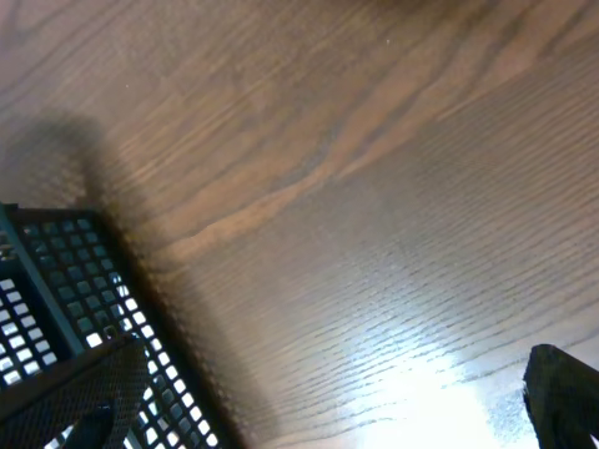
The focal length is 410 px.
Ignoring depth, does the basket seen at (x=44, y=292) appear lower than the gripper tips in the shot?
No.
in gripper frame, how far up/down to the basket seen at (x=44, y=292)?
72 mm down.
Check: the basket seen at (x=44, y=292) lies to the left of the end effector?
Yes.
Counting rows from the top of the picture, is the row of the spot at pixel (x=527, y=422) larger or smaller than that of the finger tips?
Larger.
